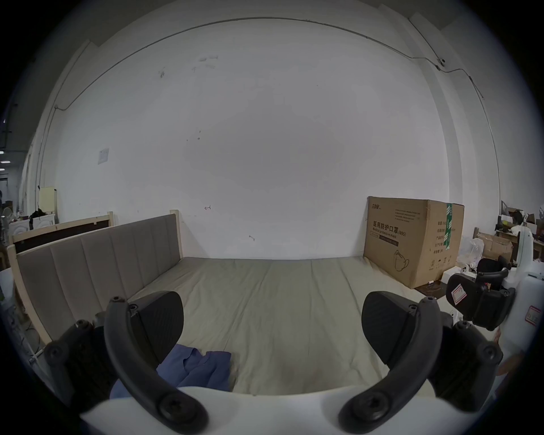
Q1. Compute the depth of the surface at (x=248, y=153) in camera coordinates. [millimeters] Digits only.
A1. 1099

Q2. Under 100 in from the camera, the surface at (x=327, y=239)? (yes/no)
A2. Yes

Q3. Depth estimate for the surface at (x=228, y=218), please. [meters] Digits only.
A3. 1.156

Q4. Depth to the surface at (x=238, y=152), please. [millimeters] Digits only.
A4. 1096

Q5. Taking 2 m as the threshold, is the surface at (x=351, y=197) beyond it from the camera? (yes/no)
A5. No

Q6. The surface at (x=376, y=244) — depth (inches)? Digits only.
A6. 40.8

